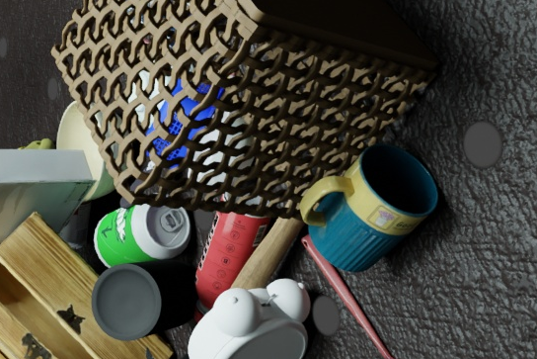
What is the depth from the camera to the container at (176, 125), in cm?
113.7
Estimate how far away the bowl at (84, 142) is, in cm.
135.1
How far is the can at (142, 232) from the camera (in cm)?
123.1
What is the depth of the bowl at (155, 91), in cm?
123.4
